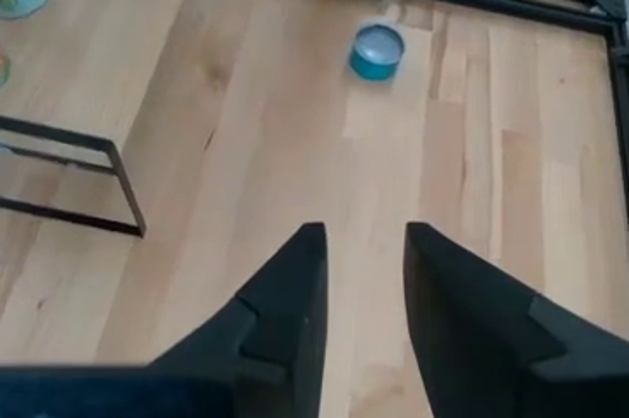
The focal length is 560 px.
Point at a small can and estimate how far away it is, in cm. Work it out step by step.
Pixel: (379, 41)
Opposite edges: (368, 79), (387, 22)
Size in pixels = √((387 − 368)² + (79 − 22)²) = 60 px
Actual size ≈ 7.7 cm
Distance = focal length × actual size / size in pixels = 560 × 7.7 / 60 = 71.9 cm
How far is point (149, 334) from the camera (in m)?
0.515
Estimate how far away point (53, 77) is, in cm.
46.5
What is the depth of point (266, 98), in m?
0.656
